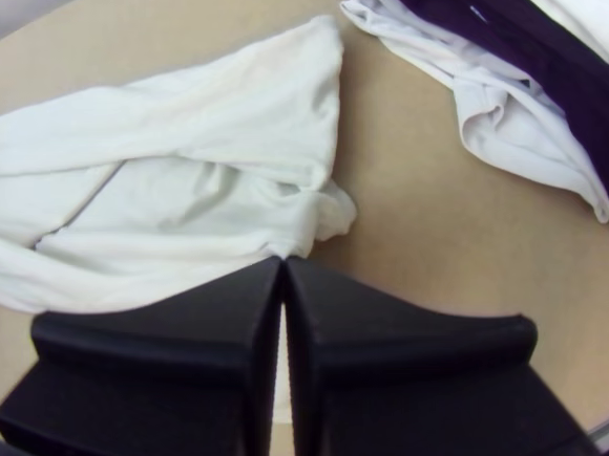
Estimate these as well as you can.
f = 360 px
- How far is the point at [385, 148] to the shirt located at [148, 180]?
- 0.197 m
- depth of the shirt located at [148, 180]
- 0.288 m
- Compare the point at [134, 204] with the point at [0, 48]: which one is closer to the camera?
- the point at [134, 204]
